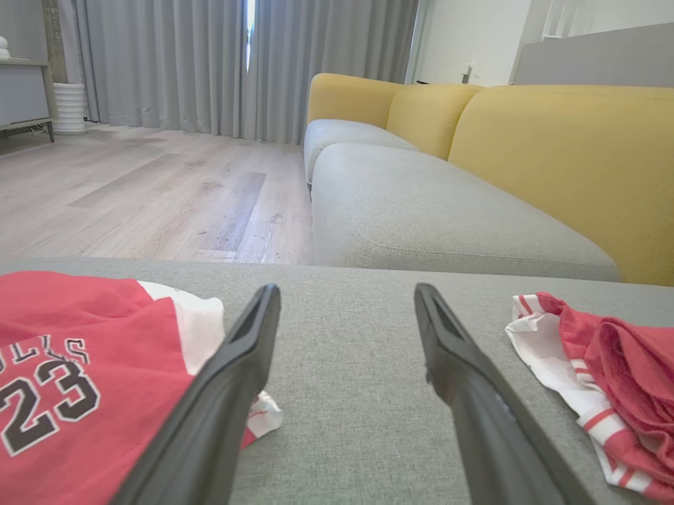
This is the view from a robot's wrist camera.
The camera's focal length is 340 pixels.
Input: What's the depth of the surface at column 103, row 335 in this frame? Round it.
Output: About 18 centimeters
Input: Estimate how far from the lens the surface at column 109, row 217 is. Round it.
Output: About 135 centimeters
Input: What distance separates the surface at column 402, row 342 from the camera? Round it.
Output: About 27 centimeters
